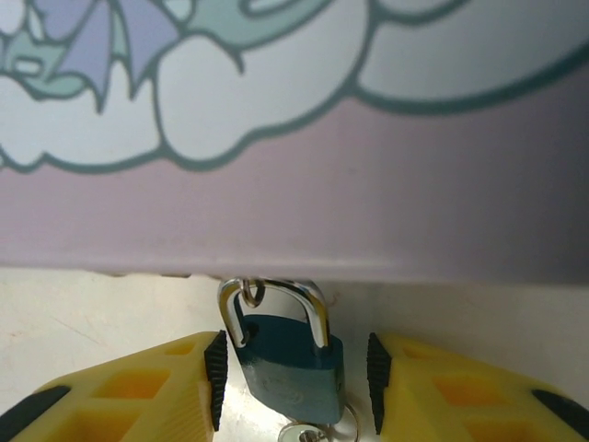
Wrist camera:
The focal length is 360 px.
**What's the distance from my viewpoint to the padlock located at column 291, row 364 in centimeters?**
Roughly 7.3 cm.

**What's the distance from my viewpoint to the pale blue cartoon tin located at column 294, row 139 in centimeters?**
Roughly 4.1 cm.

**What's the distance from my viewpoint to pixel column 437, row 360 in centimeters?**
Roughly 7.4 cm.

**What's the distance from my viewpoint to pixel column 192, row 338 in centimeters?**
Roughly 8.5 cm.

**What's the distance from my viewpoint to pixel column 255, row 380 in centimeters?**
Roughly 8.2 cm.

